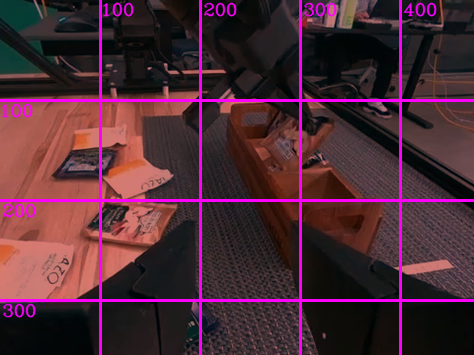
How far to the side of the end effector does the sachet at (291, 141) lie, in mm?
70 mm to the right

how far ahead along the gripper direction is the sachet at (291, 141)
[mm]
roughly 238 mm

